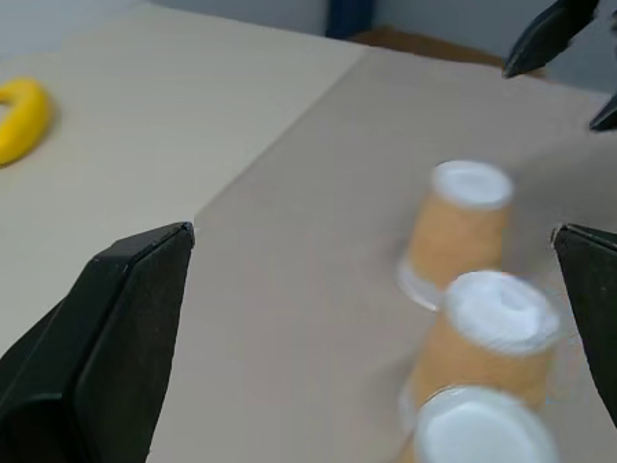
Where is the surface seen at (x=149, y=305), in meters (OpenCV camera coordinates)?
(-0.023, 0.011, 0.080)

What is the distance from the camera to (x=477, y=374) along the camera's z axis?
23.5 centimetres

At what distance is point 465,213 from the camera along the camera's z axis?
324 mm

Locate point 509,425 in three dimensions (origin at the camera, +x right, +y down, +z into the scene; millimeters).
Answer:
(72, 70, 196)

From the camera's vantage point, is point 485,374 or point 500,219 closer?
point 485,374

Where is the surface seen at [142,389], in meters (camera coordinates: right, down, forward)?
(-0.023, 0.022, 0.077)

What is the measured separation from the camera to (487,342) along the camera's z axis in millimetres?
227

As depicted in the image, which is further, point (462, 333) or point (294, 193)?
point (294, 193)

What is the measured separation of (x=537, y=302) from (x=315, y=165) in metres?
0.29

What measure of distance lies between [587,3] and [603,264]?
0.25 metres

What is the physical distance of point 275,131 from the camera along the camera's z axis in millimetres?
547

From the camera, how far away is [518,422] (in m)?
0.20

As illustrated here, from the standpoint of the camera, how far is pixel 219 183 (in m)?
0.47

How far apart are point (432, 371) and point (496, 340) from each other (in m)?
0.04

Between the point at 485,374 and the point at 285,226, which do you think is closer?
the point at 485,374

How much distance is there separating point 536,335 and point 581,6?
0.18 meters

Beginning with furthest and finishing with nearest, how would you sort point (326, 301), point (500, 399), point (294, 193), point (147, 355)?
point (294, 193) → point (326, 301) → point (500, 399) → point (147, 355)

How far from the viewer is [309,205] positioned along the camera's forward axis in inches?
17.60

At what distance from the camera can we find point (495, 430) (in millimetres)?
194

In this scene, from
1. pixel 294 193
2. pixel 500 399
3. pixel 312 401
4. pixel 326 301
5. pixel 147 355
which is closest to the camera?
pixel 147 355

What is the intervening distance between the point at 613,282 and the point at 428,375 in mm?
190

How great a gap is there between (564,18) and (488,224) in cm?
12.3

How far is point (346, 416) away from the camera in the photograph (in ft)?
0.95
